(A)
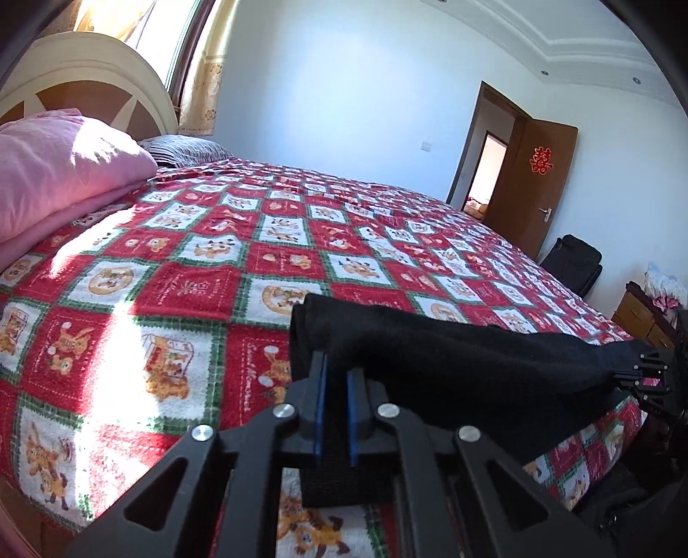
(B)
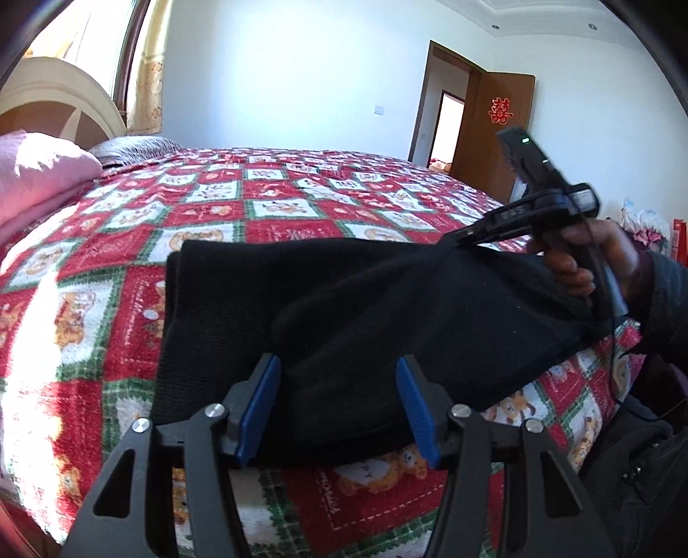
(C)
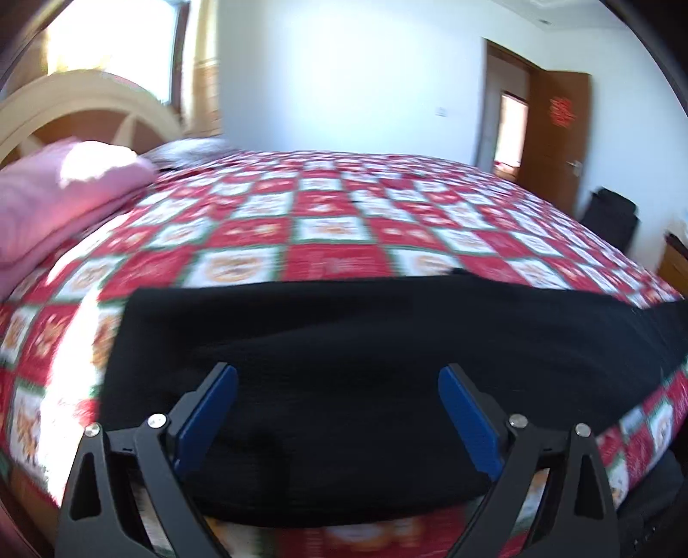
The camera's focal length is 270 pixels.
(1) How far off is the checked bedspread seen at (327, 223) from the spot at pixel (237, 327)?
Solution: 0.22 metres
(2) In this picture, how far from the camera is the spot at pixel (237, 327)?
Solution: 0.15 metres
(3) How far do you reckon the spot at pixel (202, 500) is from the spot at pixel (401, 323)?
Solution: 0.15 metres
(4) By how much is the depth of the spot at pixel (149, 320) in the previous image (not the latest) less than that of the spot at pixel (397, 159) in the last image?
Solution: 1.03 metres
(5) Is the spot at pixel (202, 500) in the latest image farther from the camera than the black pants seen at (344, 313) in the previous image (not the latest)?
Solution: No
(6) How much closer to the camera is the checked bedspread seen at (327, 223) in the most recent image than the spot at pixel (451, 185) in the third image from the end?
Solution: 2.13 metres
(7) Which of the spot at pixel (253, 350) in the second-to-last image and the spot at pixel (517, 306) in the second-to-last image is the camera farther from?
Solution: The spot at pixel (517, 306) in the second-to-last image
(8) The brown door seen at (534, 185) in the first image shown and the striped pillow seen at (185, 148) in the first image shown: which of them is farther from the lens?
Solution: The brown door
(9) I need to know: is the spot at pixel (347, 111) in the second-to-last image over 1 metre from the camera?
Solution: Yes
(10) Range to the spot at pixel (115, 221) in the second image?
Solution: 0.23 metres
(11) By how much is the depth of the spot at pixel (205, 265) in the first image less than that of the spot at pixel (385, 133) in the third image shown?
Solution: 1.77 metres
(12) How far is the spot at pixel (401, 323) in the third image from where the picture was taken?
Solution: 0.16 metres
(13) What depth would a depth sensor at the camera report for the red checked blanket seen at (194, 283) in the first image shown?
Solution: 0.23 metres
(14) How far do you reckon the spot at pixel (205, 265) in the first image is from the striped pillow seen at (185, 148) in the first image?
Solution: 0.96 metres
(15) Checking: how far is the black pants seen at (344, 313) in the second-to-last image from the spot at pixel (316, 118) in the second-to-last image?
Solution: 2.44 metres
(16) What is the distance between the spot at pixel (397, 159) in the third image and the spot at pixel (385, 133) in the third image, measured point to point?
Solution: 1.17 metres
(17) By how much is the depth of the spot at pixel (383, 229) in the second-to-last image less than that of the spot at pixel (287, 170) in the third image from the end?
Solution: 0.85 metres
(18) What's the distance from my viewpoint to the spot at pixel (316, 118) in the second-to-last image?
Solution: 1.99 metres
